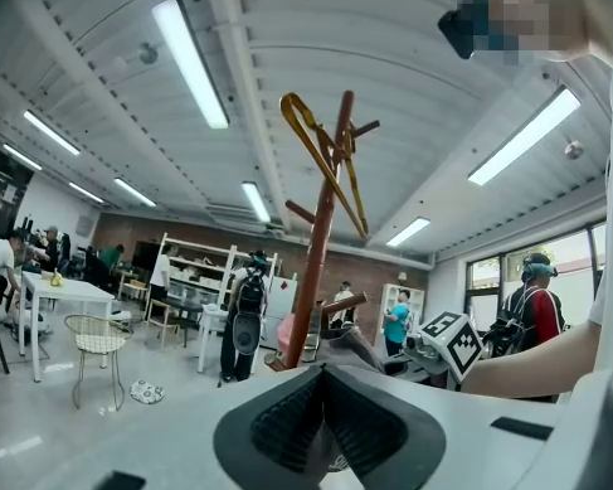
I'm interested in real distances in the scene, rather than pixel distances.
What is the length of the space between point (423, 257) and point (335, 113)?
4158 millimetres

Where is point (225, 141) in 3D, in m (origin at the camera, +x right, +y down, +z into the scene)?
(-1.076, -1.407, 2.362)

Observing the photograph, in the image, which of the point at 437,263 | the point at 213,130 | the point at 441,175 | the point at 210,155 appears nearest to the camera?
the point at 441,175

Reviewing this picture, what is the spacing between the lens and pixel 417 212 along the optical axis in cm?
300.3

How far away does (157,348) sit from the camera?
204.1cm

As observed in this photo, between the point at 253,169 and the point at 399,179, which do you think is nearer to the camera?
the point at 399,179

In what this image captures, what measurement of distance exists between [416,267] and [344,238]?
2.040 m

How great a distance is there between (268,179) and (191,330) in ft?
10.599

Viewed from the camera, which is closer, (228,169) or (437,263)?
(228,169)

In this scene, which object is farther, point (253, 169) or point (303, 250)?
point (303, 250)

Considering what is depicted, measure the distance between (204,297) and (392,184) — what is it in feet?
12.905

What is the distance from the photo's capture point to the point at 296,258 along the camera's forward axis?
440.4cm

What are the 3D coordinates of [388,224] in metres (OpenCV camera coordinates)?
(1.532, -0.404, 3.423)

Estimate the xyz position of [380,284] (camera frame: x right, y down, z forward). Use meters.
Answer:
(1.806, 0.925, 4.347)

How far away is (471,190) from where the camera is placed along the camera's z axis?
6.819 ft

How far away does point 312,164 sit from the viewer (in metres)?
2.555

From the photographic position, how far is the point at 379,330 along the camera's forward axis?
13.071 feet

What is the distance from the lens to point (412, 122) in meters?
1.572

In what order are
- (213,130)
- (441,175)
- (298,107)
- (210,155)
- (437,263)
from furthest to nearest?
(437,263)
(210,155)
(213,130)
(441,175)
(298,107)

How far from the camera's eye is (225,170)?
3.033m

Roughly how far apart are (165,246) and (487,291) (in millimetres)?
7314

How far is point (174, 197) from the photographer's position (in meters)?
4.185

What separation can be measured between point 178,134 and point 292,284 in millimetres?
3118
